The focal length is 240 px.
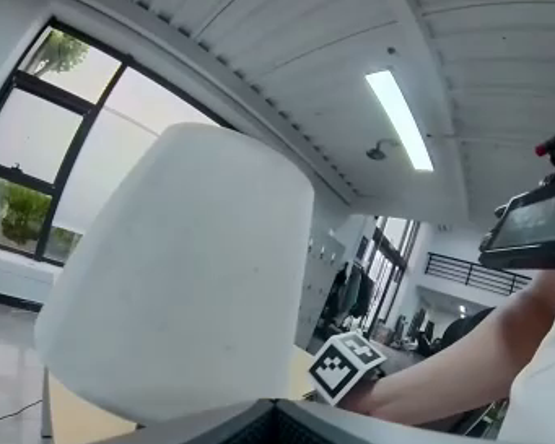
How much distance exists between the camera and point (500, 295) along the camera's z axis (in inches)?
162.22

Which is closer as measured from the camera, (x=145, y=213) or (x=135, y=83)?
(x=145, y=213)

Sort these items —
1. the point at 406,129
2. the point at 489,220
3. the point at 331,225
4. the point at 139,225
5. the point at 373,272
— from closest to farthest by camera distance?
the point at 139,225 < the point at 406,129 < the point at 489,220 < the point at 331,225 < the point at 373,272

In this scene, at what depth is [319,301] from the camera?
134.71 inches

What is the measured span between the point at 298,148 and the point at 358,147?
0.762 meters

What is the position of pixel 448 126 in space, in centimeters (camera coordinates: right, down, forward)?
(139.9, -85.3, 182.5)

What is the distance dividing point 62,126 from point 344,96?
265.5 cm

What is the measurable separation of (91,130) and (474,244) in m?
6.756

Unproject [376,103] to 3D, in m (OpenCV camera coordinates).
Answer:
(0.924, -1.151, 2.226)

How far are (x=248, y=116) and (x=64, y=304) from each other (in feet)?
9.956

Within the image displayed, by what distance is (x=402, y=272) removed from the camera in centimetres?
509.3

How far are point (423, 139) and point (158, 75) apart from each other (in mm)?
2635

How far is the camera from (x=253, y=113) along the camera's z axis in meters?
2.805

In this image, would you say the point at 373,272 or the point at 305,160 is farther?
the point at 373,272

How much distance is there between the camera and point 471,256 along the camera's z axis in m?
4.608

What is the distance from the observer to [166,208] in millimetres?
133

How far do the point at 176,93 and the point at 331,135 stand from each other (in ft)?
6.031

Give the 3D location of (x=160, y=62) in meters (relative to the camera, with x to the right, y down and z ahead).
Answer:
(-1.130, -1.641, 2.202)

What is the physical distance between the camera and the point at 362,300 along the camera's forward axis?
4.224 m

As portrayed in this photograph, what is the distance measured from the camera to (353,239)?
15.265ft

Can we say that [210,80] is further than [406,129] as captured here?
Yes

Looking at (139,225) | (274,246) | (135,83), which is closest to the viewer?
(139,225)

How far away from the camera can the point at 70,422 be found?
199 mm
